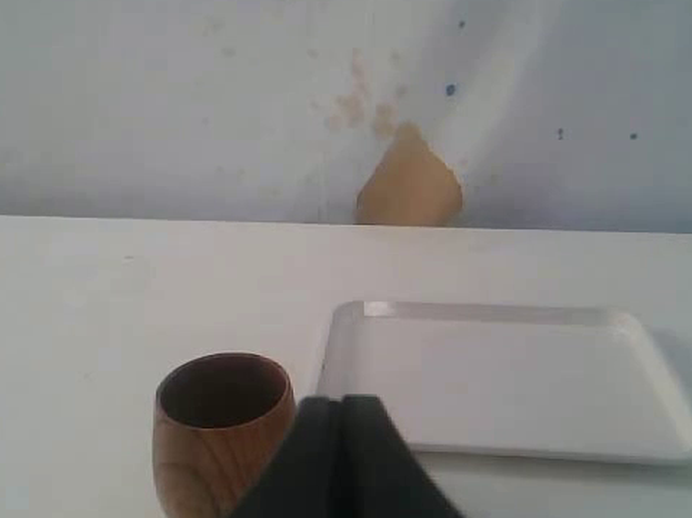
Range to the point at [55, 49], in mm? 718 millimeters
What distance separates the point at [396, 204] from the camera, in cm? 76.4 centimeters
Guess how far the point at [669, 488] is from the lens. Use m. 0.400 meters
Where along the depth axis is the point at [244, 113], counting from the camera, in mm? 734 millimeters
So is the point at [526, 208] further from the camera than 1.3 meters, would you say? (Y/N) N
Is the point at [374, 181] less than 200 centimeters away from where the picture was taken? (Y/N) Y
